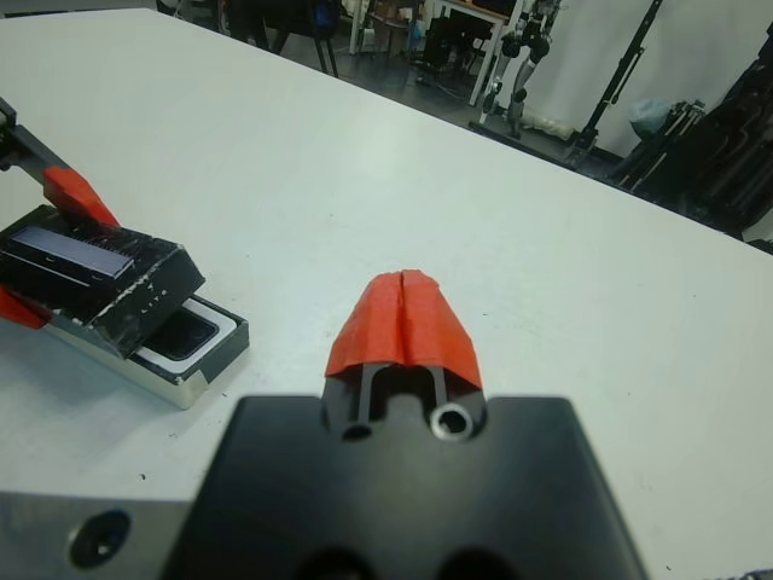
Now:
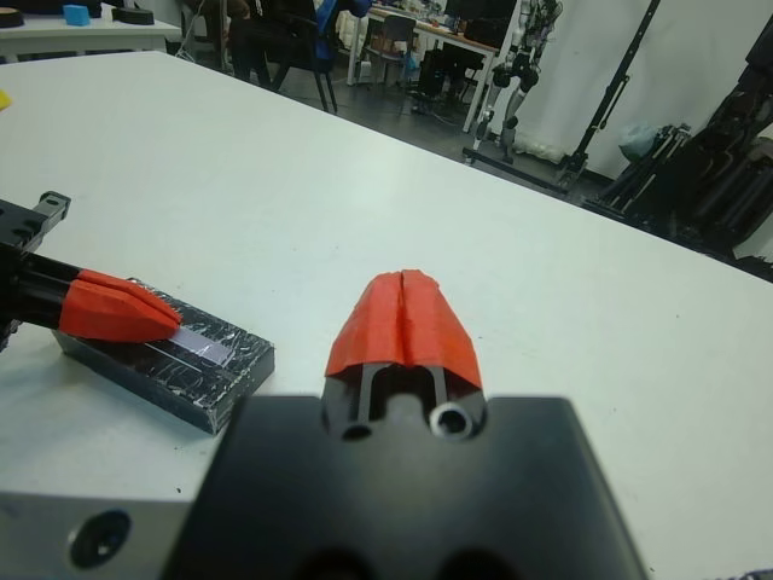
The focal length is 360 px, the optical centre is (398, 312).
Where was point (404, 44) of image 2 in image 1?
[409, 11]
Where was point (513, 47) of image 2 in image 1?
[524, 15]
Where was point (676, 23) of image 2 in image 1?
out of view
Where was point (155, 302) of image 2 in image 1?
moved
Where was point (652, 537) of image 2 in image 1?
[662, 530]
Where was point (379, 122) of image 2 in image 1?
[383, 92]
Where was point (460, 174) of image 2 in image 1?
[467, 144]
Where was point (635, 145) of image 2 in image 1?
[647, 122]
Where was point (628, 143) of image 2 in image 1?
[640, 119]
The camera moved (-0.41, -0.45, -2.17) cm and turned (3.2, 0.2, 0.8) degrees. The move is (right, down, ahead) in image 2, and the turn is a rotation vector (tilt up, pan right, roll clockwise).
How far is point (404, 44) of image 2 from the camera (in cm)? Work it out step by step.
Same point in image 1: (409, 11)
Lens distortion: small
Corrected for the turn = (409, 11) rotated by (-3.2, -0.2, -0.8) degrees = (403, 44)
Disparity in x = 403 - 404 = -1 px, too small to triangulate
Depth ≈ 342.1 cm
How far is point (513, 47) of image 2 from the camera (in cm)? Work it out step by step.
Same point in image 1: (524, 15)
Lens distortion: small
Corrected for the turn = (524, 15) rotated by (-3.2, -0.2, -0.8) degrees = (513, 46)
Disparity in y = 46 - 47 = -1 px, too small to triangulate
Depth ≈ 261.0 cm
